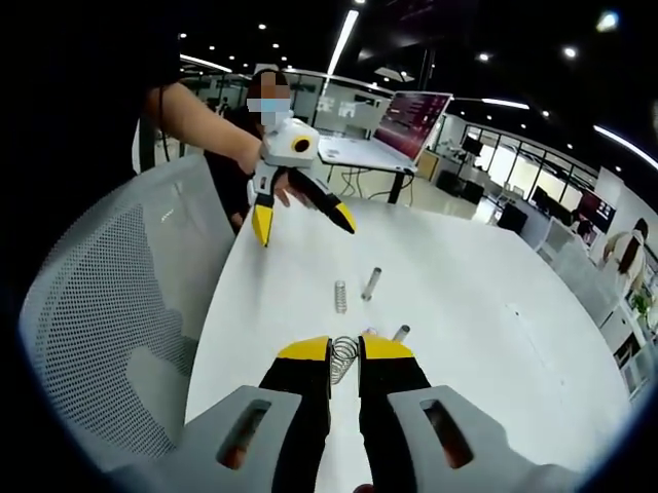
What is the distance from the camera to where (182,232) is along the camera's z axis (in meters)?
0.24

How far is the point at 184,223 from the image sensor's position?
25.1 centimetres

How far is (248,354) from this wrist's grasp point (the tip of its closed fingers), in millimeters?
149

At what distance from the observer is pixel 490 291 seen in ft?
1.34

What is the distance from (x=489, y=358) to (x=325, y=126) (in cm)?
577.7

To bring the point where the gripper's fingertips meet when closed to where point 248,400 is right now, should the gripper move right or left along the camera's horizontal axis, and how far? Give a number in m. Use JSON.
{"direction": "left", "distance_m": 0.032}

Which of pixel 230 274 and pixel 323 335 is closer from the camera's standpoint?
pixel 323 335

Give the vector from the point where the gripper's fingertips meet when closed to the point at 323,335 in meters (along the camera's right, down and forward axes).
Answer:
(-0.023, 0.056, 0.130)

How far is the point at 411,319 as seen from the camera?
1.001 feet

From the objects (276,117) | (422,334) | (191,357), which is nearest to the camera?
(191,357)

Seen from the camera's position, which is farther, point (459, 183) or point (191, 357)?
point (459, 183)

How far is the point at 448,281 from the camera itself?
408 millimetres

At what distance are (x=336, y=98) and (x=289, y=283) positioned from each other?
18.932ft

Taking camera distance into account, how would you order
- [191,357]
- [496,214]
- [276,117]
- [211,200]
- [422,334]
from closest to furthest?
[191,357], [276,117], [422,334], [211,200], [496,214]

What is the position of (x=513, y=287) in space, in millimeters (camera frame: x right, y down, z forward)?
(479, 125, 444)

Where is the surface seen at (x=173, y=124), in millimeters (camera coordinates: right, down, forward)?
(-276, -195, 245)

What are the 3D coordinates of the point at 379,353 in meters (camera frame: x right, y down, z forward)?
(0.019, 0.050, 0.087)

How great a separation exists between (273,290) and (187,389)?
19.2cm

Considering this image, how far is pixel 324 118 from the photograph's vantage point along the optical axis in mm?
4964

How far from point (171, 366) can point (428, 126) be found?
0.70m

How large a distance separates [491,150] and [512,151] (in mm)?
671

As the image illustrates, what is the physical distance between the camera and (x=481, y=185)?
4.53 metres

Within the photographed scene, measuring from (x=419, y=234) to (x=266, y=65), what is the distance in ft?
19.75

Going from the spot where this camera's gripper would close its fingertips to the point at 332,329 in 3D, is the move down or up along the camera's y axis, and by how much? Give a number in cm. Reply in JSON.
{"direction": "down", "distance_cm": 5.2}

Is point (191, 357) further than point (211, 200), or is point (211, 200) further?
point (211, 200)

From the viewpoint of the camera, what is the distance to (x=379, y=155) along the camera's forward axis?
59.5 cm

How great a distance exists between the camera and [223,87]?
3.82 meters
